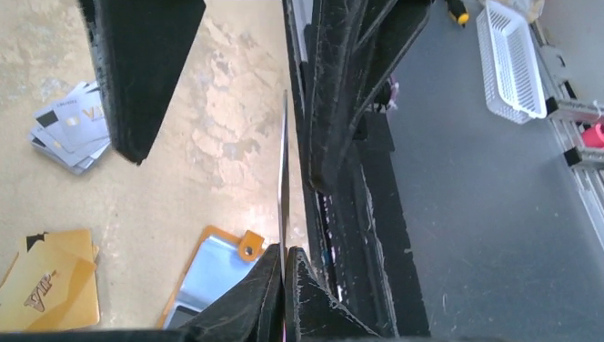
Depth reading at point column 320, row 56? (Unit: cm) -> 9.9
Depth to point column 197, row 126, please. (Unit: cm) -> 46.9
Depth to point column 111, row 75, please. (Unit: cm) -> 11.8
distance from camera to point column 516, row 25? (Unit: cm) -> 79.7
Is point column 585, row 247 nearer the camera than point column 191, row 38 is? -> No.
